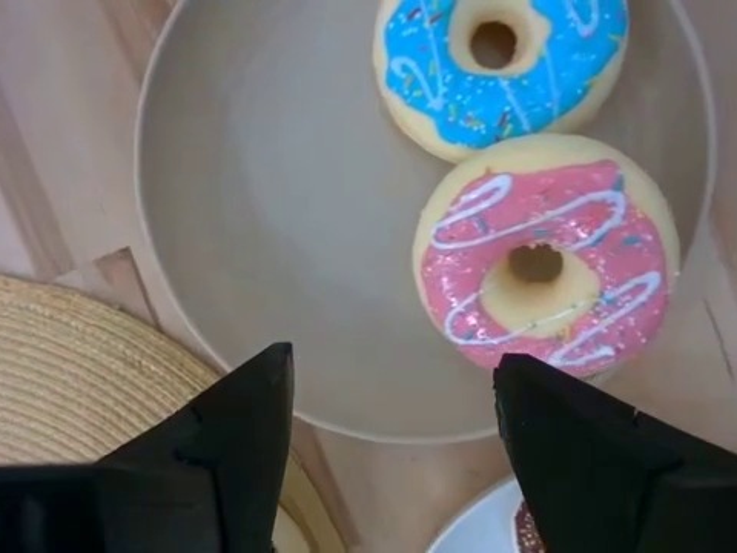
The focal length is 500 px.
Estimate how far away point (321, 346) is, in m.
0.20
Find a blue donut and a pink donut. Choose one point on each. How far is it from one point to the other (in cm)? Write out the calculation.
Blue donut: pixel (499, 57), depth ≈ 18.1 cm
Pink donut: pixel (536, 275), depth ≈ 16.5 cm
Difference across the image ≈ 8.0 cm
Depth difference = 18.1 − 16.5 = 1.6 cm
Distance = √(difference across the image² + depth difference²) = √(8.0² + 1.6²) = 8.2 cm
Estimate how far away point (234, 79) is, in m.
0.19
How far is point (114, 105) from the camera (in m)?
0.21
